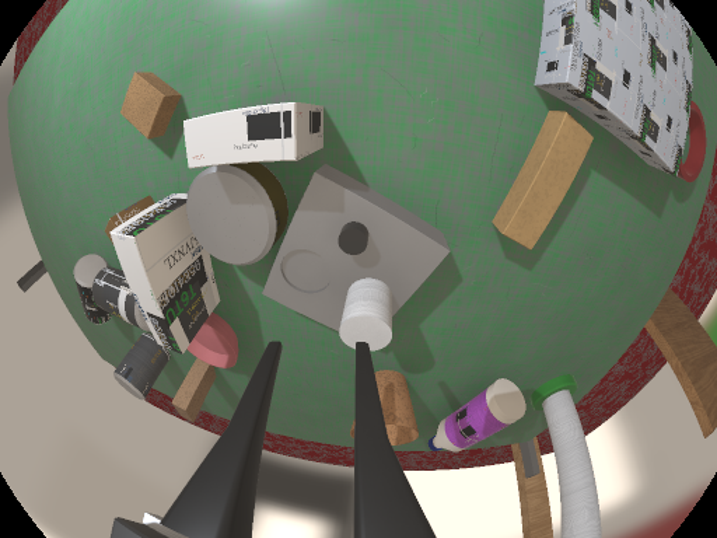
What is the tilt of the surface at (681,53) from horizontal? Approx. 0 deg.
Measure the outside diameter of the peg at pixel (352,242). Approx. 2 cm.
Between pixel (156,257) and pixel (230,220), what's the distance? Approx. 7 cm.
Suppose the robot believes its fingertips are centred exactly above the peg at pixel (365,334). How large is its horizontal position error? Approx. 4 cm.
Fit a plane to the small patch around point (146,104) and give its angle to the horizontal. Approx. 0 deg.
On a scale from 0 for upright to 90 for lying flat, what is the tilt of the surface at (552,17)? Approx. 0 deg.
